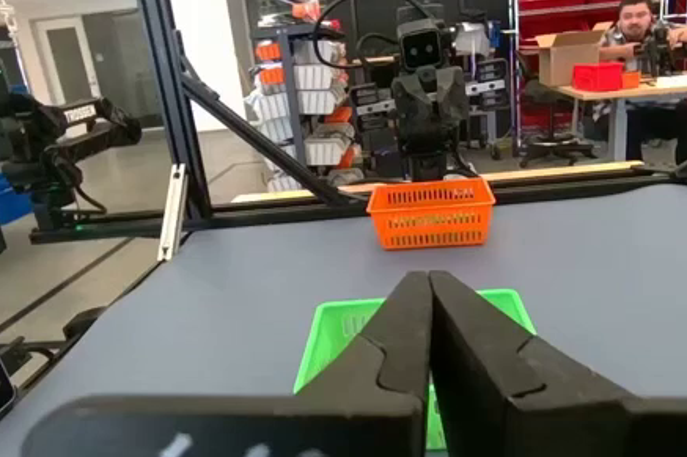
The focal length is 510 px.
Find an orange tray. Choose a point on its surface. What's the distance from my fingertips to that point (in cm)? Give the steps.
Where the fingertips would meet: pixel (426, 289), depth ≈ 10.9 cm
Orange tray: pixel (428, 214), depth ≈ 59.6 cm
Ahead = object depth - fingertip depth = 59.6 - 10.9 = 48.7 cm
Right of the fingertips ≈ 4.9 cm
Down from the fingertips ≈ -0.5 cm
Distance = √(ahead² + right² + down²) = √(48.7² + 4.9² + (-0.5)²) = 48.9 cm
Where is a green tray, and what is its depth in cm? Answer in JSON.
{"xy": [337, 324], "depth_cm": 38.7}
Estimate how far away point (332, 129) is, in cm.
316.1
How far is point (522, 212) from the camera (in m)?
0.71
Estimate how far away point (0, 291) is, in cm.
260.5
